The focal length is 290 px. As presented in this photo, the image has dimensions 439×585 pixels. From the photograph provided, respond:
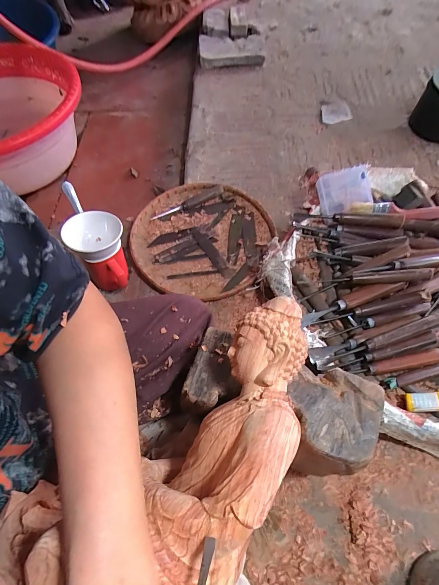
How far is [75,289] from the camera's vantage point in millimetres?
216

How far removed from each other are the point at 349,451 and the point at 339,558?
0.200 meters

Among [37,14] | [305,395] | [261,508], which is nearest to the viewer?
[261,508]

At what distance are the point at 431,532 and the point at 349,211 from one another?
506 mm

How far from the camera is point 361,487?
1.238 ft

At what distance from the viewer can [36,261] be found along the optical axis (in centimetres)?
20.4

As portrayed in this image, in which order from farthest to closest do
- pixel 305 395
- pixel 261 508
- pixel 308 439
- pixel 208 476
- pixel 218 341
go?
pixel 218 341 > pixel 305 395 > pixel 308 439 > pixel 208 476 > pixel 261 508

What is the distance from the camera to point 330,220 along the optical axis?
0.577 metres

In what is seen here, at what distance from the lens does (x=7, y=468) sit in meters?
0.247

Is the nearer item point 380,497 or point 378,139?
point 380,497

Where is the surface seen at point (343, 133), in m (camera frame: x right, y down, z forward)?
(0.298, -0.363, 0.843)

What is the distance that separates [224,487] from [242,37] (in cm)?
130.8

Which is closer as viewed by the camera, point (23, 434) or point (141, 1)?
point (23, 434)

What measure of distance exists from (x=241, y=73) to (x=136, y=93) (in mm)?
344

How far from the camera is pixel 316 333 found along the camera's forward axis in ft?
1.451

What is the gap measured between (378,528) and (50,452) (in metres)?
0.429

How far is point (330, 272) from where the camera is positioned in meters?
0.529

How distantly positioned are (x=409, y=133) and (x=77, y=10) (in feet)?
5.197

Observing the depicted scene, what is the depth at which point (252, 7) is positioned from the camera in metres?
1.239

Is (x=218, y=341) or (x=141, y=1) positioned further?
(x=141, y=1)

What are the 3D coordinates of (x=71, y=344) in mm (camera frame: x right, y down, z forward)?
(-107, 40, 199)

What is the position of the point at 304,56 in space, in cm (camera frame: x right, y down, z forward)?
(24.2, -66.2, 105.4)

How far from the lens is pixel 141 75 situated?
3.777 ft
